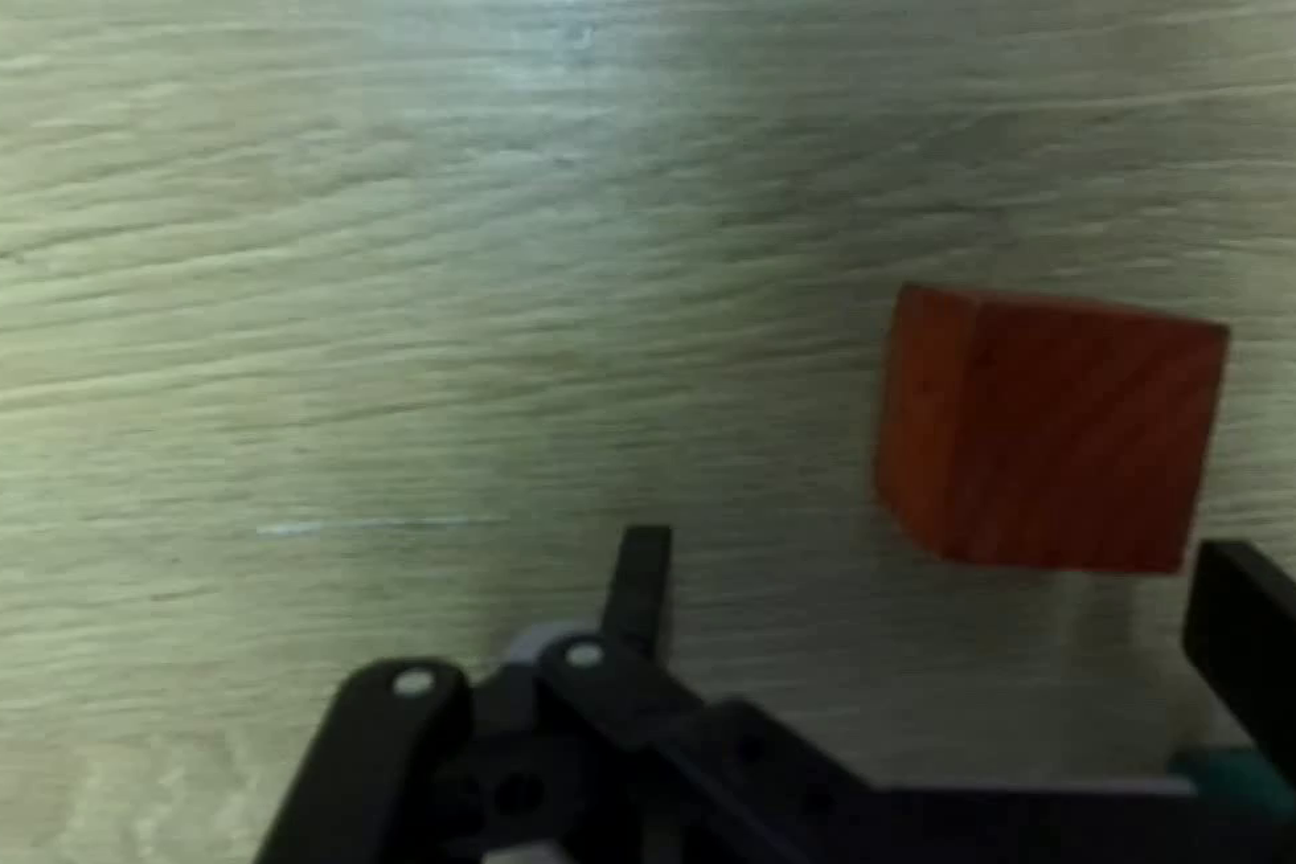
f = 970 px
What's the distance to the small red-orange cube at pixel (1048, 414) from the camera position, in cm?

Around 14cm.

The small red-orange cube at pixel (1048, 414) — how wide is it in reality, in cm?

Best guess: 5cm.

